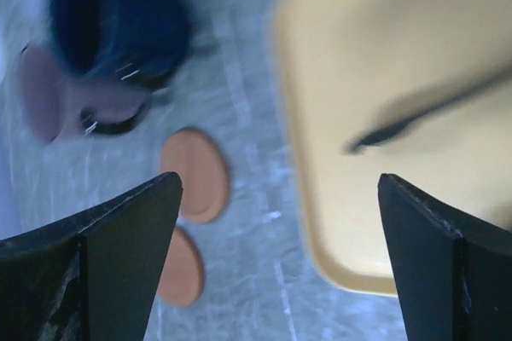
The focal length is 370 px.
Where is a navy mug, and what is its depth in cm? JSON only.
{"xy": [119, 14], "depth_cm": 26.3}
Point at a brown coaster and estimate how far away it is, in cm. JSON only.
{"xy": [192, 158], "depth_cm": 34.6}
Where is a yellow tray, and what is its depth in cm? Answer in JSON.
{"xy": [398, 25], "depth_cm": 23.4}
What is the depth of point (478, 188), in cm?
22.1
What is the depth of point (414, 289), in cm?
10.0
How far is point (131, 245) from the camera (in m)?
0.100
